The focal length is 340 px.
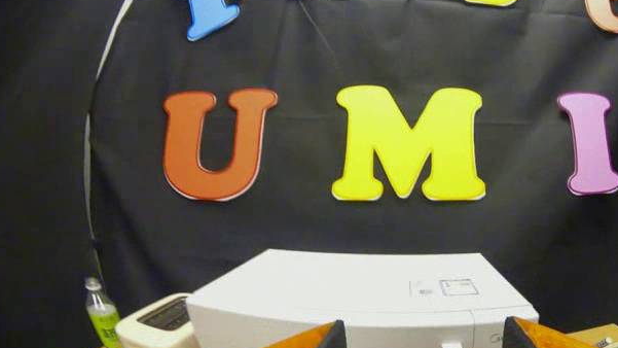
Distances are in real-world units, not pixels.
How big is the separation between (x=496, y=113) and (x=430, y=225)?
0.325 meters

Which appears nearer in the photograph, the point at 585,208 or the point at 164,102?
the point at 585,208

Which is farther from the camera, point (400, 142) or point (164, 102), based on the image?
point (164, 102)

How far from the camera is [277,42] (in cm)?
75.3

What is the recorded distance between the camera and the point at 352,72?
712mm

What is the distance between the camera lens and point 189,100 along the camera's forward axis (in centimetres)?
77.5

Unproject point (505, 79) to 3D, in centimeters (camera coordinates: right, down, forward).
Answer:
(43.4, -25.7, 62.9)

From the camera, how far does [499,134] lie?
62.8cm

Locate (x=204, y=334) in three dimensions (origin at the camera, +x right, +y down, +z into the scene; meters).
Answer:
(-0.136, 0.194, 0.321)

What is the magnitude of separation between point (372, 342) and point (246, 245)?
49.8 cm

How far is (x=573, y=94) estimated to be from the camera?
55.6 cm

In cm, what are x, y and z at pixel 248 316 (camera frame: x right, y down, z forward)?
(-7.3, 15.8, 30.6)

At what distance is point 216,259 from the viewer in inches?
28.99

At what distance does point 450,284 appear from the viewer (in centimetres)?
34.1

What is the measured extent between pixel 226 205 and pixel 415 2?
2.309ft

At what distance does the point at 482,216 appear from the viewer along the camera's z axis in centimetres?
62.9

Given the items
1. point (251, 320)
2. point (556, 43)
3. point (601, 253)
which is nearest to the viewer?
point (251, 320)

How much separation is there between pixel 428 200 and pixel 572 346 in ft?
1.993

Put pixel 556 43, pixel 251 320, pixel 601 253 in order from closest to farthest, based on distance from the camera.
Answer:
pixel 251 320
pixel 601 253
pixel 556 43

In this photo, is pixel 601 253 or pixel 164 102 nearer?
pixel 601 253

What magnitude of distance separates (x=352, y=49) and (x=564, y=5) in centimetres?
60.2

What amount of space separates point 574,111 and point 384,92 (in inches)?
17.77

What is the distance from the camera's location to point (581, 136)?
0.546m
